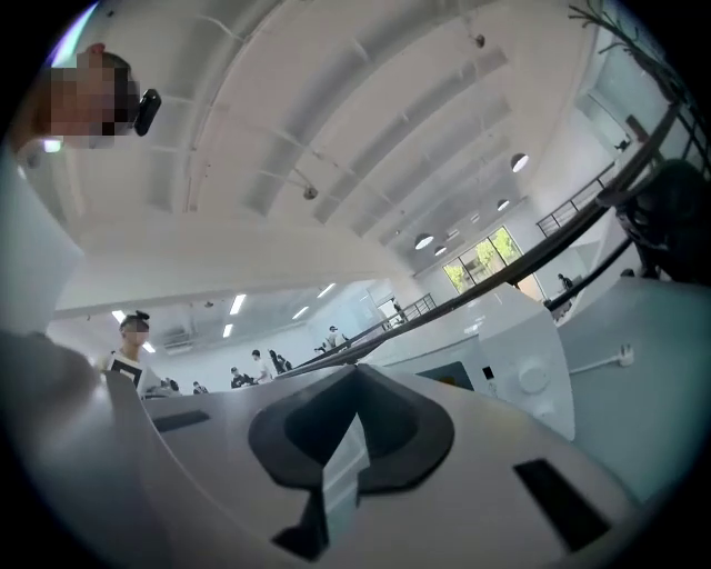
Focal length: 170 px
- Camera-to-point column 304, row 216 range? A rough figure will do.
- 11 feet
- distance from camera to point column 301, row 227? A rough figure will do.
- 11 feet
- closer one? point column 226, row 225 / point column 340, row 255
- point column 226, row 225
